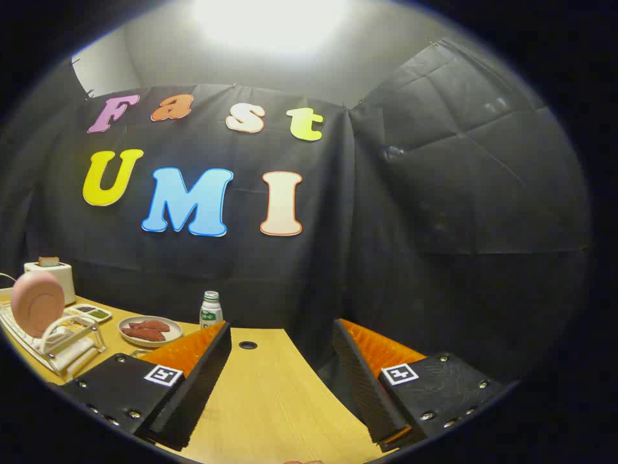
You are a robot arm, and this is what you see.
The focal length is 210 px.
The spot at pixel (268, 271) has a depth from the camera of 0.762 meters.
The spot at pixel (246, 88) has a depth from the camera of 0.866 meters.
The spot at pixel (442, 334) has a depth from the camera of 0.434 meters.
The spot at pixel (150, 320) has a depth from the camera of 0.444 meters.
The spot at pixel (318, 89) has a depth from the camera of 1.000 meters.
The spot at pixel (262, 301) has a depth from the camera of 0.732 meters.
By my estimate, the spot at pixel (313, 129) is 0.955 meters from the camera.
